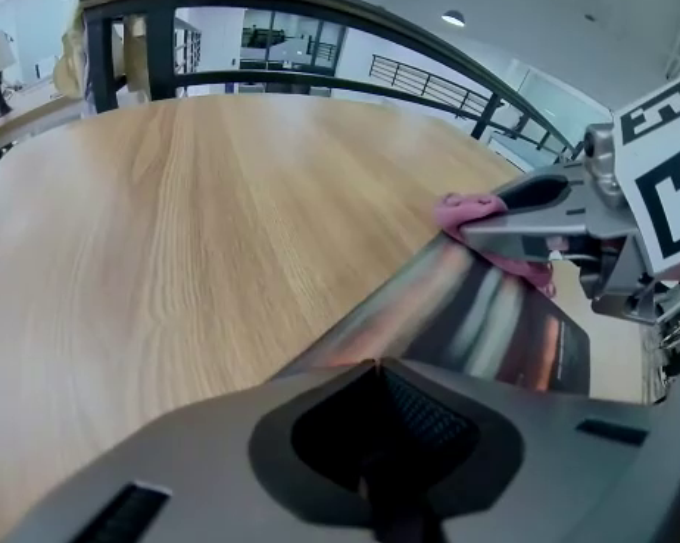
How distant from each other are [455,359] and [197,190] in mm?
233

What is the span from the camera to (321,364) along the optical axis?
109 millimetres

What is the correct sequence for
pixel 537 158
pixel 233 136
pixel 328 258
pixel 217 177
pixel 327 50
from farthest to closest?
pixel 327 50 → pixel 537 158 → pixel 233 136 → pixel 217 177 → pixel 328 258

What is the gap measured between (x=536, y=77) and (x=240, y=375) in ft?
22.10

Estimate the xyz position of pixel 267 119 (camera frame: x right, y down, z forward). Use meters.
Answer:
(-0.117, -0.225, 0.290)

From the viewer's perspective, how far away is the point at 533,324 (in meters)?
0.14

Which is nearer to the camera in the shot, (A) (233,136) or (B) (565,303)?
(B) (565,303)

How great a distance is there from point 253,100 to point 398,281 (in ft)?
1.42

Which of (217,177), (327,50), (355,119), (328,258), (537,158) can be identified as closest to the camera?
(328,258)

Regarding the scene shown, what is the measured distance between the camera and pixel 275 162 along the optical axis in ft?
0.71

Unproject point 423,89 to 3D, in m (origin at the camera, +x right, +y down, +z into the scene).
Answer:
(2.018, -4.711, 4.363)

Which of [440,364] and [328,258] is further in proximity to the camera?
[328,258]

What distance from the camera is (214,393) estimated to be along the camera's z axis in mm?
94

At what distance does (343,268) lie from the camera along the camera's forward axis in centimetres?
15.1

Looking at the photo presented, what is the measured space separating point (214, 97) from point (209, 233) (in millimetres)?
380

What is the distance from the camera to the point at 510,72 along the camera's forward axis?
297.5cm

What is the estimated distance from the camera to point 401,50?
3945 millimetres

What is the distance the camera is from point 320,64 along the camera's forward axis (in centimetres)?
430.7

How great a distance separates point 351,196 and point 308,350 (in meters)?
0.15

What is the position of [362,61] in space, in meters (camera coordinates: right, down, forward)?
(0.421, -5.577, 4.421)

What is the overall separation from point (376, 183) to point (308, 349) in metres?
0.19

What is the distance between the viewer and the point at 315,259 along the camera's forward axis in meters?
0.15

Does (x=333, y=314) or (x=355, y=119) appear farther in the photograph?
(x=355, y=119)
